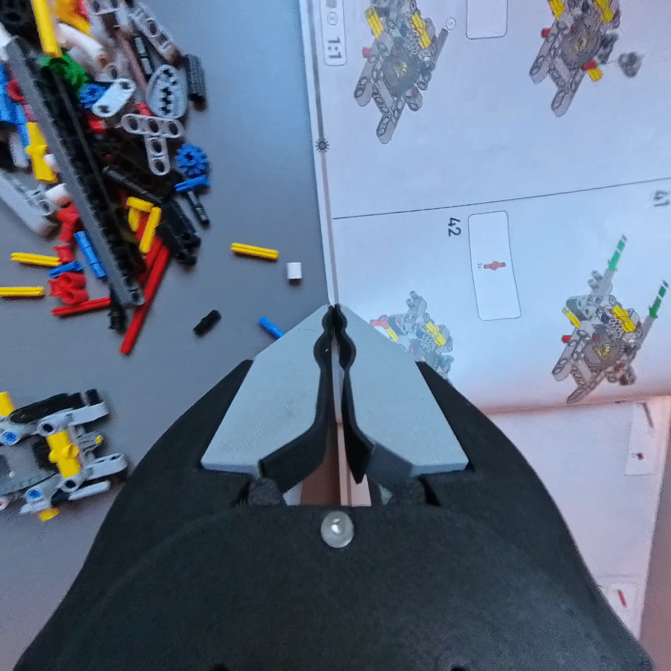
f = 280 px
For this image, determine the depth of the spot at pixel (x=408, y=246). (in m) 0.147
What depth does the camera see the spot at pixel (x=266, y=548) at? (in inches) 1.9
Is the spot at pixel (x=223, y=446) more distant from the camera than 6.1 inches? No
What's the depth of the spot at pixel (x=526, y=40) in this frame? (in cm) 13.1
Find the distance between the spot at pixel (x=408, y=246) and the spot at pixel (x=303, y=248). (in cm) 5.5
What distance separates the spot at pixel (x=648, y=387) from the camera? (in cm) 15.3
